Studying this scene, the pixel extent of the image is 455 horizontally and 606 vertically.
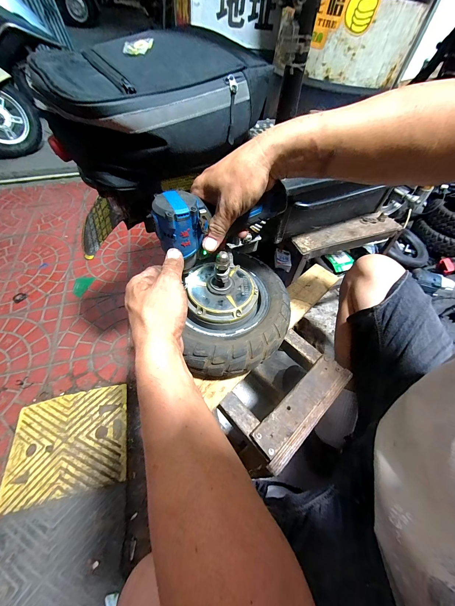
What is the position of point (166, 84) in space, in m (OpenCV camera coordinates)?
(-0.072, -0.257, 0.279)

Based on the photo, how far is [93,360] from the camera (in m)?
0.78

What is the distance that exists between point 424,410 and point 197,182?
1.329 feet

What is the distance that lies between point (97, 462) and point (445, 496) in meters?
0.69

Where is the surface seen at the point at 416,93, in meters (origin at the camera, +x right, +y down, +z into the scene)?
(0.185, -0.206, 0.232)

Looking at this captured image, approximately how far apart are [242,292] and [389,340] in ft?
1.06

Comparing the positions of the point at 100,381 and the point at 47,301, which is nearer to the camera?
the point at 100,381

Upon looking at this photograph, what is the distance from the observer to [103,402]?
685 mm

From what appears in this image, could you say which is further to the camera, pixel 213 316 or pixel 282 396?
pixel 282 396

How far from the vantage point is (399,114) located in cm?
23.6

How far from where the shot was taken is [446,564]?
0.597 ft

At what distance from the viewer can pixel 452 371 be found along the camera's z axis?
283mm

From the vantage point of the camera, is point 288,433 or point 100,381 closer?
point 288,433

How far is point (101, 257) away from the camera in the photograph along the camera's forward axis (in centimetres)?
106.4

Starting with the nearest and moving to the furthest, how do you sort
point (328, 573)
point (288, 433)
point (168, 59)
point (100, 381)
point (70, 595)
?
point (328, 573), point (168, 59), point (288, 433), point (70, 595), point (100, 381)

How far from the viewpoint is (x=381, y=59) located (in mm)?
945

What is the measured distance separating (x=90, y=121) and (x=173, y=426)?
327 mm

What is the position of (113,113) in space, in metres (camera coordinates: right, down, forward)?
(-0.123, -0.205, 0.256)

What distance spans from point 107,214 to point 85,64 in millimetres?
203

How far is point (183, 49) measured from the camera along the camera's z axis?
29.8 cm

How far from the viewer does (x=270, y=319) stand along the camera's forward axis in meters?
0.38

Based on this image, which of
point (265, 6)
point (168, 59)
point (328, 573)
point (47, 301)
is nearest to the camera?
point (328, 573)

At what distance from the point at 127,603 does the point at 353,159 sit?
0.45m
